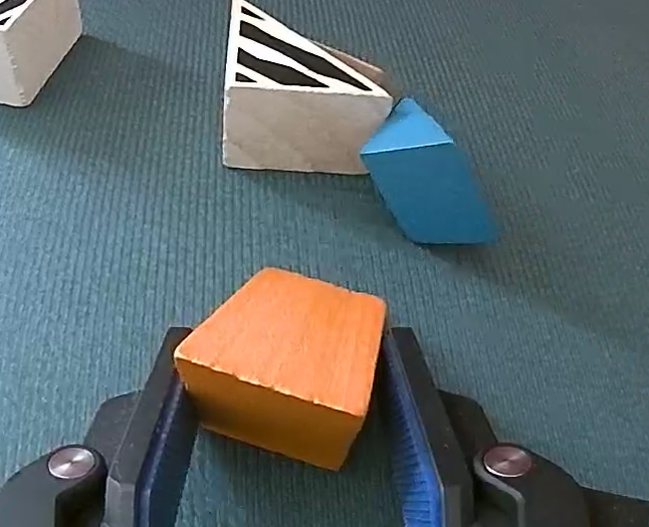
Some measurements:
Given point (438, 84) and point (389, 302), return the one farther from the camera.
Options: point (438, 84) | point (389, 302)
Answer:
point (438, 84)
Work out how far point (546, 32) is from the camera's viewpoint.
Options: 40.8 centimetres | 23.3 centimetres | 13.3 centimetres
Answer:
23.3 centimetres
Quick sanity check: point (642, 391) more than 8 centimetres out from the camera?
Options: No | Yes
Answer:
Yes
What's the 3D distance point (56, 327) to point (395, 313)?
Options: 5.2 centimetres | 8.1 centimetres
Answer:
8.1 centimetres
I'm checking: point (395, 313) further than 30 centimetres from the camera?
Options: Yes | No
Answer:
No
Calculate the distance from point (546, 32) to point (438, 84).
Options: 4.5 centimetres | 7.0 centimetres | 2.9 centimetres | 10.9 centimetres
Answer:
7.0 centimetres
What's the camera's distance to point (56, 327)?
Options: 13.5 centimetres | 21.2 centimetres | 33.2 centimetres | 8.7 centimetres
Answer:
13.5 centimetres
